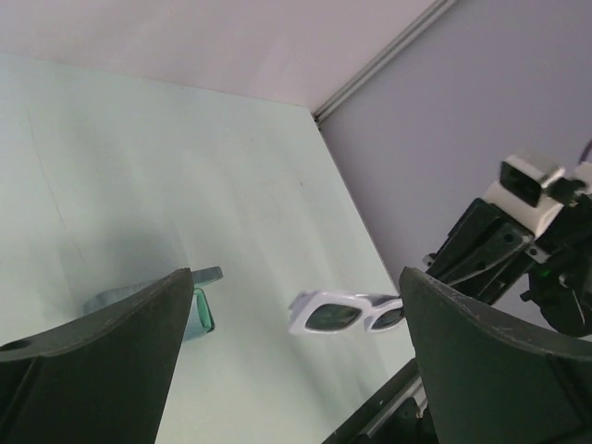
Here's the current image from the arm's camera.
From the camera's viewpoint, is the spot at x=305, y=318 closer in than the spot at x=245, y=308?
Yep.

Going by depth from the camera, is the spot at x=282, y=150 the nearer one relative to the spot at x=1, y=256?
Nope.

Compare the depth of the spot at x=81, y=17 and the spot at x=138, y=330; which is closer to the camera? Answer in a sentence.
The spot at x=138, y=330 is closest.

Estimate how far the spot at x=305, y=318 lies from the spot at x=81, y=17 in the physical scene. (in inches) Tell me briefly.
Roughly 21.1in.

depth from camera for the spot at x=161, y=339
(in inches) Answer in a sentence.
That's 4.5in.

